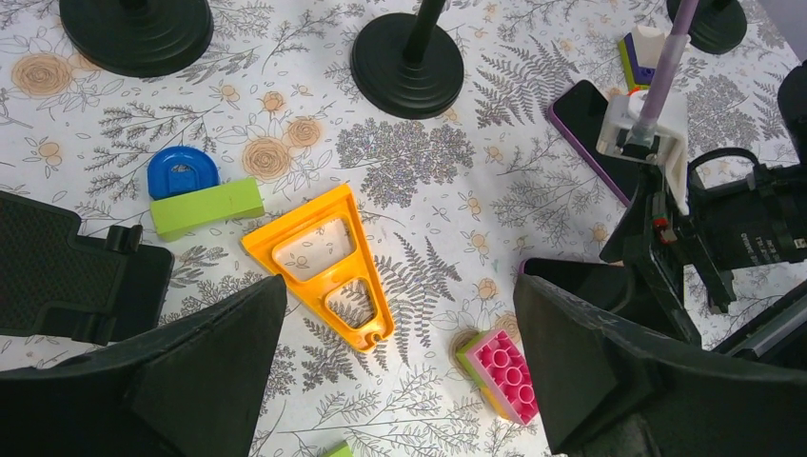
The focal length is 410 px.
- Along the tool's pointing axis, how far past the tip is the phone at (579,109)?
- ~0.298 m
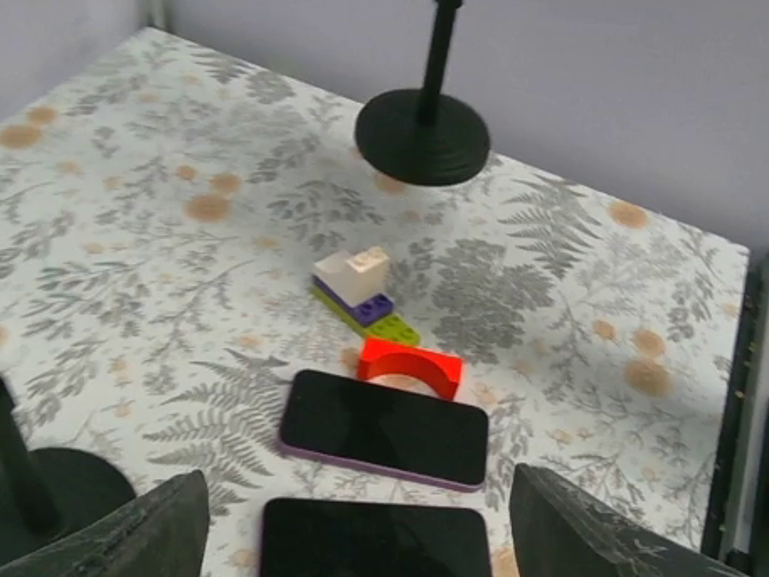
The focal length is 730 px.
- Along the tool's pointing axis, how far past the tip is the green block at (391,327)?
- ~0.325 m
